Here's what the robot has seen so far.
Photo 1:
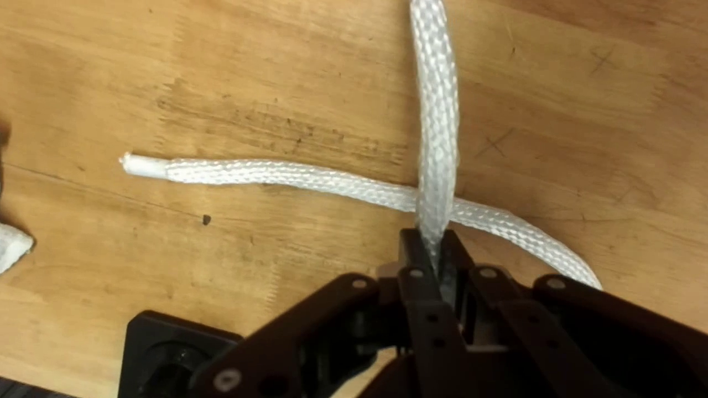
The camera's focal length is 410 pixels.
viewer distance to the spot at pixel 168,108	22.1 cm
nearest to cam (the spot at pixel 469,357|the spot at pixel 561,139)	The spot at pixel 469,357
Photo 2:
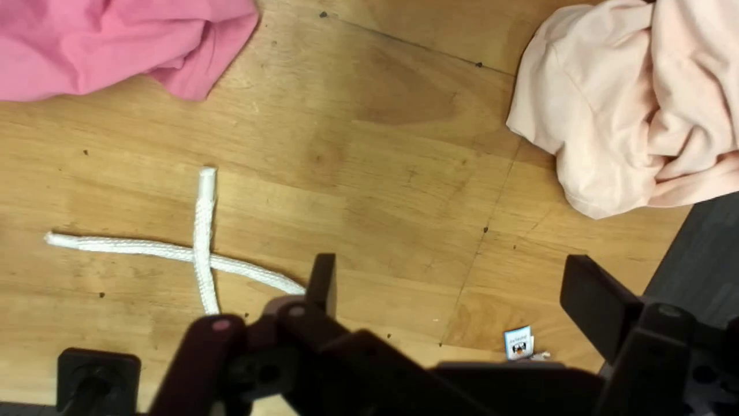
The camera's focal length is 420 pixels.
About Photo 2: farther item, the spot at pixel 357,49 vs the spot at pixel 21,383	The spot at pixel 21,383
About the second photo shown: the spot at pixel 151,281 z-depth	42.0 cm
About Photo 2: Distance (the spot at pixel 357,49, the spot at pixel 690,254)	176.1 cm
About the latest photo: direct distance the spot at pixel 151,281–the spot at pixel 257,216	12.7 cm
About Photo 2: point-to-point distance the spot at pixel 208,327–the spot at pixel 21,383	49.8 cm
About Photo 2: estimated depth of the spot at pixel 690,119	36.1 cm
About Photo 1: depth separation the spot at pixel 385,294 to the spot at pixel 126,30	8.7 cm
